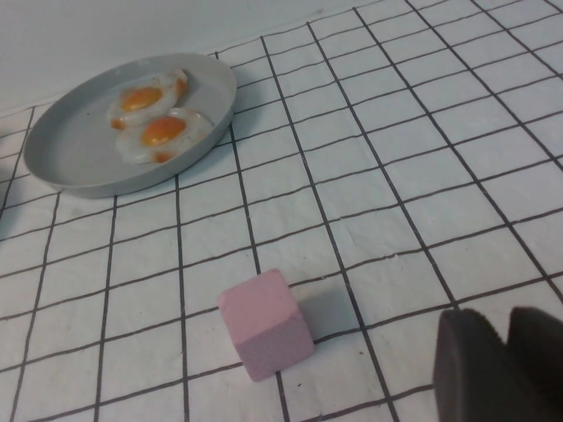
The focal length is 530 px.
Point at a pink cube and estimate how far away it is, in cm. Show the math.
Location: (265, 323)
Edge pixels: (245, 280), (286, 368)
Apparent size = sqrt((286 - 245)**2 + (368 - 280)**2) = 97 px
Physical size ~ 4.8 cm
Depth = focal length * physical size / apparent size = 530 * 4.8 / 97 = 26.2 cm
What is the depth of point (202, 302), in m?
0.309
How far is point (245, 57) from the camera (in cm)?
51.0
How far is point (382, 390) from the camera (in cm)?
24.8
